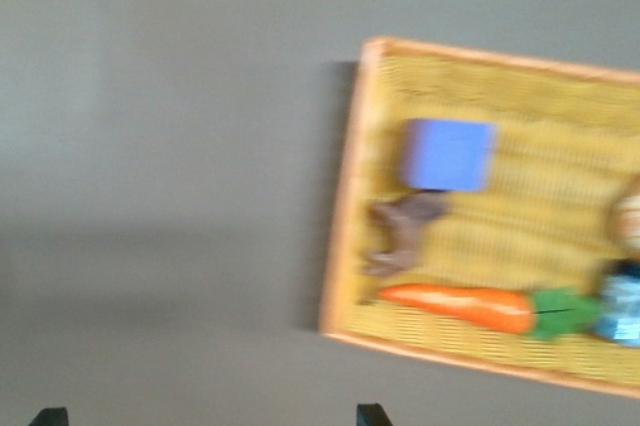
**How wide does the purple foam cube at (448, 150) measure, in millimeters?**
Around 71 millimeters.

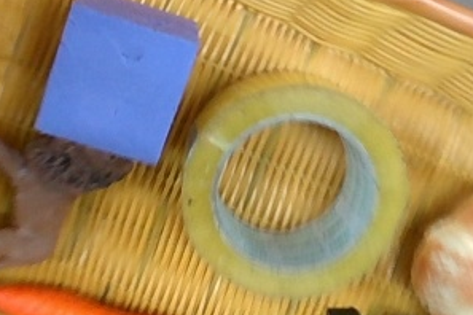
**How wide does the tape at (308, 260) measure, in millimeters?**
Around 111 millimeters.

